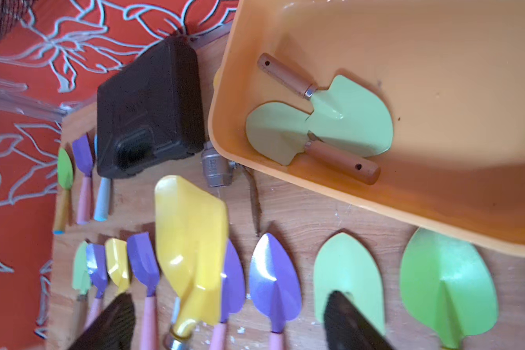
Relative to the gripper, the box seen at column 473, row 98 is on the right.
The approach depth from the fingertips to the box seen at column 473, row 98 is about 196 millimetres.
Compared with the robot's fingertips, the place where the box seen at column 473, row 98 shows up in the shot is higher.
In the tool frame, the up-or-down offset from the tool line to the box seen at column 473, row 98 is 20 millimetres up.
